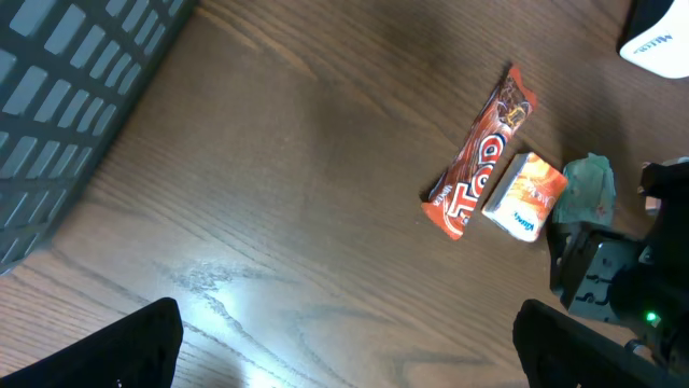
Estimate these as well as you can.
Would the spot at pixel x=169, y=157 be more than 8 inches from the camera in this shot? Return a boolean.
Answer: true
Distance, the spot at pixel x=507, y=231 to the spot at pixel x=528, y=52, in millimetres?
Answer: approx. 192 millimetres
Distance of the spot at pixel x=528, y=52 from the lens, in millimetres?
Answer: approx. 369 millimetres
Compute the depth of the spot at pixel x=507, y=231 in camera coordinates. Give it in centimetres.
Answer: approx. 34.8 centimetres
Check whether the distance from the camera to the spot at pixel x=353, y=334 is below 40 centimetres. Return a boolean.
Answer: true
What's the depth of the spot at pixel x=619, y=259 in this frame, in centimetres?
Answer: approx. 25.1 centimetres
